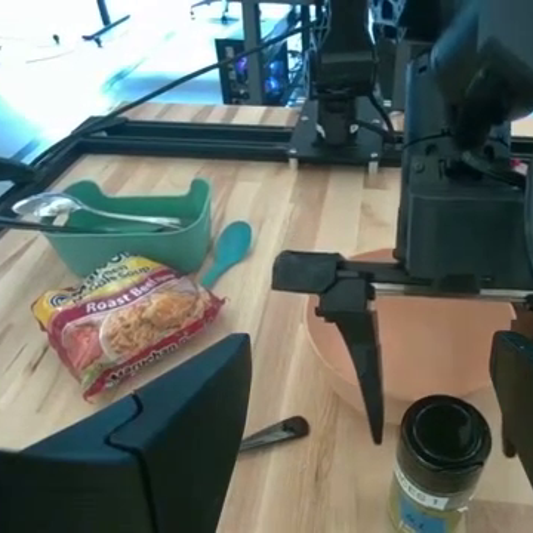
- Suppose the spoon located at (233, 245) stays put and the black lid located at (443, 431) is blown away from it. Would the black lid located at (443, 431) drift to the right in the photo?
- Yes.
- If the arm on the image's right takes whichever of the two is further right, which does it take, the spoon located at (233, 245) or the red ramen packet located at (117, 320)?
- The spoon.
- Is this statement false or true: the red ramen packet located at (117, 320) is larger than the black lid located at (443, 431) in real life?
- True.
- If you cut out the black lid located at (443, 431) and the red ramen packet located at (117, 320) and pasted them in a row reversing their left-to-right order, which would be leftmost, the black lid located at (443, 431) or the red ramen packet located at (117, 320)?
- The black lid.
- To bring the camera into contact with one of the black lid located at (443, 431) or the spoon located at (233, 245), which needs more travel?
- The spoon.
